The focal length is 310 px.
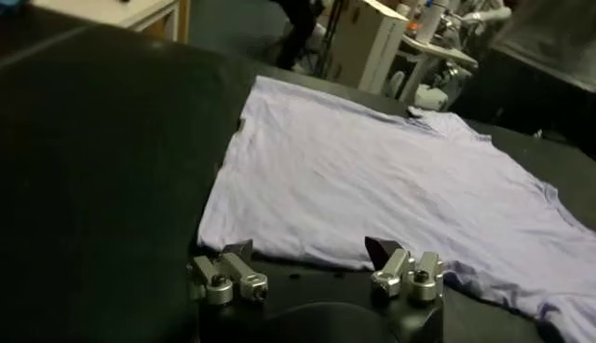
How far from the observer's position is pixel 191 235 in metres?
0.252

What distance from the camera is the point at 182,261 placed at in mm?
232
